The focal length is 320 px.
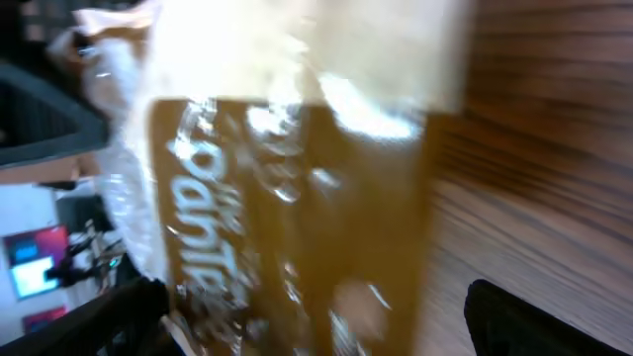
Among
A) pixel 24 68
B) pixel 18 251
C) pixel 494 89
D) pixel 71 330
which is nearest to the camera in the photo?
pixel 71 330

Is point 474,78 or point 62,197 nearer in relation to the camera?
point 474,78

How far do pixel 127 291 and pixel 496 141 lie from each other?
0.140 meters

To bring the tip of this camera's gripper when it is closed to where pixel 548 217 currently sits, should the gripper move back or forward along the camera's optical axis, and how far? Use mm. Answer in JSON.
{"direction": "forward", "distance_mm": 26}

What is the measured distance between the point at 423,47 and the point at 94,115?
15.4cm

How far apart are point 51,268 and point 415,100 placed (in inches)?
170.24

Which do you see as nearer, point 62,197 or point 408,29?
point 408,29

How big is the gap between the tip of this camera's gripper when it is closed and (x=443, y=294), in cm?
9.6

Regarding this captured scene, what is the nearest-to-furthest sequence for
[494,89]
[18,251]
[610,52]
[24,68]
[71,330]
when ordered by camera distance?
[71,330], [610,52], [494,89], [24,68], [18,251]

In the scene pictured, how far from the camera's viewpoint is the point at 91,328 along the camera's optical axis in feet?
0.223

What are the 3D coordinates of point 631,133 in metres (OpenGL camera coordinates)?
(0.101, 0.014, -0.101)

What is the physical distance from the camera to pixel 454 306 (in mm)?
157

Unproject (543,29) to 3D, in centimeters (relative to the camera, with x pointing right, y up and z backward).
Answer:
(8.3, 5.3, -11.4)

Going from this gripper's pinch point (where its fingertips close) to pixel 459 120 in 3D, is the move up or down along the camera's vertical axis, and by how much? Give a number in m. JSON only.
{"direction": "up", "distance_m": 0.060}

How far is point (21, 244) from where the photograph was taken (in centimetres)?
316.2

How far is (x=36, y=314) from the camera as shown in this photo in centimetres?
325.7

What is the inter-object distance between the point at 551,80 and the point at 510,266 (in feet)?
0.246

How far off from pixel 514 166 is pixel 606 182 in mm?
28

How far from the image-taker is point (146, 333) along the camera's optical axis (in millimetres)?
90

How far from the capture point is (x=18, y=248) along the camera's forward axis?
3.158 m

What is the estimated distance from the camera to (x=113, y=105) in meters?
0.160

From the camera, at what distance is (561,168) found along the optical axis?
4.55 inches

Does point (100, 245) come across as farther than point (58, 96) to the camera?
Yes

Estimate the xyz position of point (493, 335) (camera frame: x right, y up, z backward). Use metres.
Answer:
(0.046, -0.041, -0.082)

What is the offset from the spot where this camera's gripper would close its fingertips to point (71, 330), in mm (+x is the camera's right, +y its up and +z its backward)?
(-48, 4, 32)

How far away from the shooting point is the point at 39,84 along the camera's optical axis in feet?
0.499

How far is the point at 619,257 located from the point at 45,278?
4.398 metres
